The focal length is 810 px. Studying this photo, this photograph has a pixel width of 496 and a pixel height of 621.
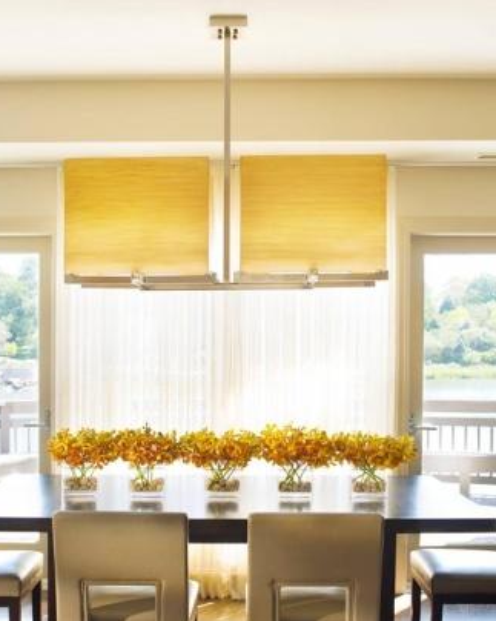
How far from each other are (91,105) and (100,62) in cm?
32

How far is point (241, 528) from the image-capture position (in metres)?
2.99

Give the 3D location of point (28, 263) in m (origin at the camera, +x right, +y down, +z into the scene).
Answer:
(-1.33, -0.28, 4.92)

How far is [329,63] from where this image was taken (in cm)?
401

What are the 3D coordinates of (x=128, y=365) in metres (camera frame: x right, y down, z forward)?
(-0.70, 0.32, 4.70)

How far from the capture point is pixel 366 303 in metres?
4.70

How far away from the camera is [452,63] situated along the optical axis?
4.01 metres

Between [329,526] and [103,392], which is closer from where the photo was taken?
[329,526]

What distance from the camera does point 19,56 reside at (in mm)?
3867

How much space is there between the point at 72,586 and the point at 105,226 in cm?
173

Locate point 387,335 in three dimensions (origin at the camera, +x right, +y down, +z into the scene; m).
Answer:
(0.80, 0.15, 4.68)

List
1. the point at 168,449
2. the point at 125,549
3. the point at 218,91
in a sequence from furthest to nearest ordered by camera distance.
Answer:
the point at 218,91, the point at 168,449, the point at 125,549

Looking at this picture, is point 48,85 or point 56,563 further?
point 48,85

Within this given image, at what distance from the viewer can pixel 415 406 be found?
4792 millimetres

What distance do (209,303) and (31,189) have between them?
1243 millimetres

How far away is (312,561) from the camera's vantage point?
277cm

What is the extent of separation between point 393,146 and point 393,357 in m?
1.18

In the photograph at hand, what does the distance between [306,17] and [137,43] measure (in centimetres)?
79

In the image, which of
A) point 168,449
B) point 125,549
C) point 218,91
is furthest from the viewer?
point 218,91

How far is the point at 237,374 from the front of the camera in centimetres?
469

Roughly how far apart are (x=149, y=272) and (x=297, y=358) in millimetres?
1184

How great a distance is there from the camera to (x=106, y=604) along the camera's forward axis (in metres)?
2.83

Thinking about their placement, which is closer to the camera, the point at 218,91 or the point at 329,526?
the point at 329,526
